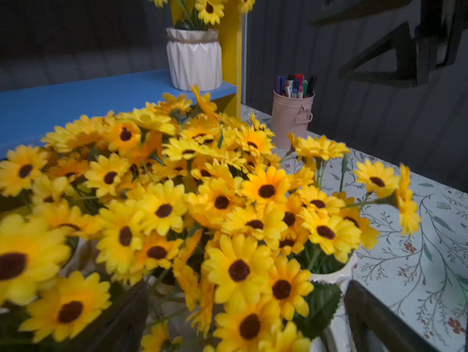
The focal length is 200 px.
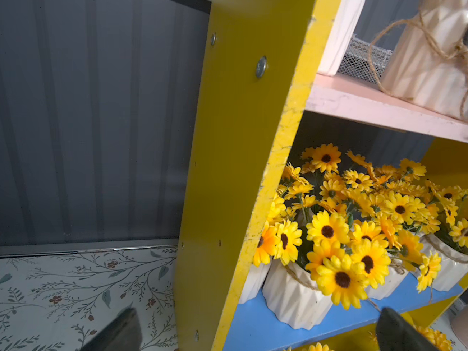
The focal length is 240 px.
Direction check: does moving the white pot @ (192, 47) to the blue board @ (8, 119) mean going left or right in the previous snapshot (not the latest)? Left.
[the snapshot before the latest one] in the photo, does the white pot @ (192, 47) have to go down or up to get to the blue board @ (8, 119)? Down.
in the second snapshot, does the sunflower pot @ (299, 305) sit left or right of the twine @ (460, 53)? Left.
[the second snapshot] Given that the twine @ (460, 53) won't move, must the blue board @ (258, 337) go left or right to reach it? Right.
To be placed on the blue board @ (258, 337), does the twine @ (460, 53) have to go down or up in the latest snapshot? Down.
